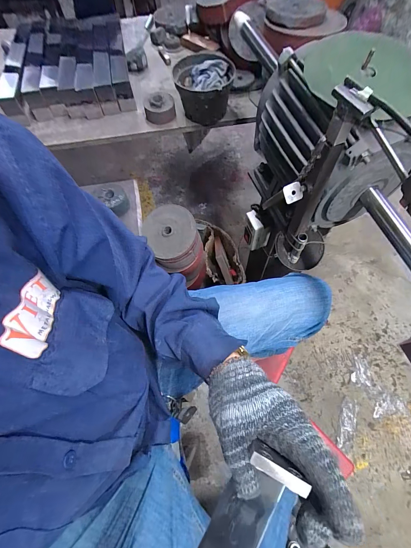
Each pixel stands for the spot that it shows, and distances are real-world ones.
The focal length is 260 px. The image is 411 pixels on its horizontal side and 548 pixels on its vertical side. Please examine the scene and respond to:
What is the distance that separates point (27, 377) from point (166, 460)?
33.2 cm

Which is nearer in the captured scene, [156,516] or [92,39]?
[156,516]

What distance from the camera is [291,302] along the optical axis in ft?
1.48

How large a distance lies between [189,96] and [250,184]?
2.922ft

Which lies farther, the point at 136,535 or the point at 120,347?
the point at 136,535

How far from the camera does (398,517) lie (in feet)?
2.80

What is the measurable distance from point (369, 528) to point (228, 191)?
1.71 meters

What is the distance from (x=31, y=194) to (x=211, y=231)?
2.767ft

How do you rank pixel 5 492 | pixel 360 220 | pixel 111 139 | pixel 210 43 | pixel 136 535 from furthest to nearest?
1. pixel 360 220
2. pixel 210 43
3. pixel 111 139
4. pixel 136 535
5. pixel 5 492

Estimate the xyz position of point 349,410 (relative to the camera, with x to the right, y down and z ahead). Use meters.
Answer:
(0.633, 0.603, 1.032)

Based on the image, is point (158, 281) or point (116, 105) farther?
point (116, 105)

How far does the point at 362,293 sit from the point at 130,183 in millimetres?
1185

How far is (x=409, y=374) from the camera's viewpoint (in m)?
1.09

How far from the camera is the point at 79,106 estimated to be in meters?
0.88

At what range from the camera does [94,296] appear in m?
0.29

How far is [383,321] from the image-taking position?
120.6 centimetres

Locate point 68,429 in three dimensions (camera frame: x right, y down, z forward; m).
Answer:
(-0.137, 0.159, 0.253)

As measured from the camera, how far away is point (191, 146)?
163.8cm

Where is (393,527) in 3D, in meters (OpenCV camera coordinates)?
(0.721, 0.972, 0.842)

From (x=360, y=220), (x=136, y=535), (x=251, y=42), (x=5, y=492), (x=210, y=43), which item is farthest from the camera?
(x=360, y=220)

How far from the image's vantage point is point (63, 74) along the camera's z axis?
951 mm

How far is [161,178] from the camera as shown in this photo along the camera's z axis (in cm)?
168.3

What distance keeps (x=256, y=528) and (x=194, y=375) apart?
25.5cm
